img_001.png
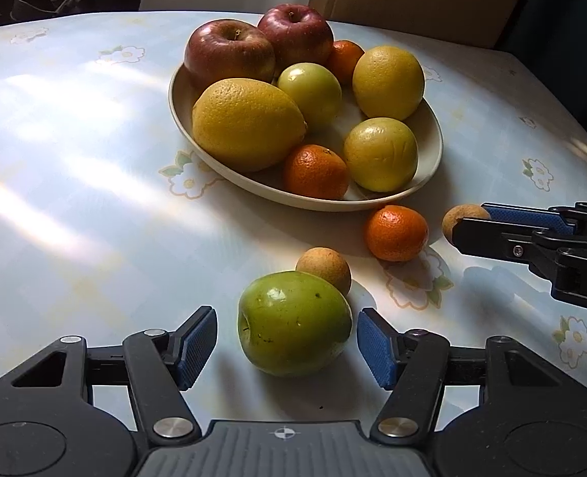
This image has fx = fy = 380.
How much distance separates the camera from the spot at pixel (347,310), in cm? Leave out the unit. 15.6
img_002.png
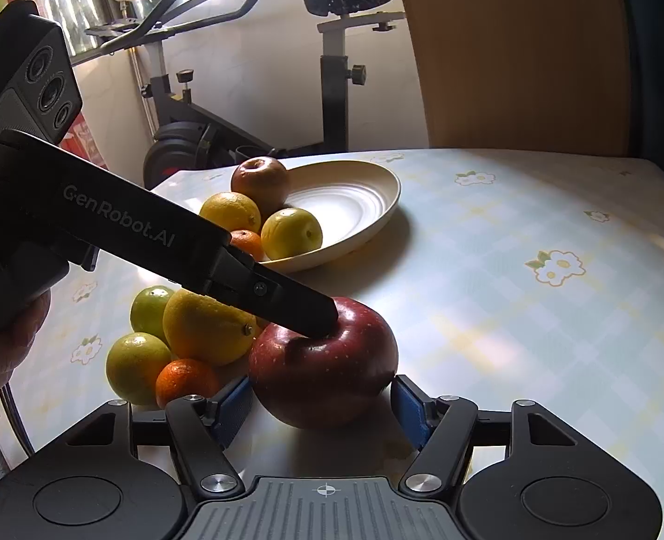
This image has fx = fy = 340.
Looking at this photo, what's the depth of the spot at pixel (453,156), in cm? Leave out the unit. 41.1
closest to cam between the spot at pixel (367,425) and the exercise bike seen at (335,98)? spot at pixel (367,425)
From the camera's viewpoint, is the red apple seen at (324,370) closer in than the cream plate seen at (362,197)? yes
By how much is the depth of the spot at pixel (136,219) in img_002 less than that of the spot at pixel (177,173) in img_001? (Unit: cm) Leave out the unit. 14.6
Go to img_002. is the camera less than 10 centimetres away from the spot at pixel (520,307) no
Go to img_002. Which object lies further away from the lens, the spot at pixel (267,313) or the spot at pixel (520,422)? spot at pixel (267,313)
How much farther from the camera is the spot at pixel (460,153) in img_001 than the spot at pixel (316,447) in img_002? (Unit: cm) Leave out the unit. 14.3
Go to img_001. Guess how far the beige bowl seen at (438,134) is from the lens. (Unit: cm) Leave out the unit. 26.2
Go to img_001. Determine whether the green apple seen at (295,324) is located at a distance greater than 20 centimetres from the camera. no
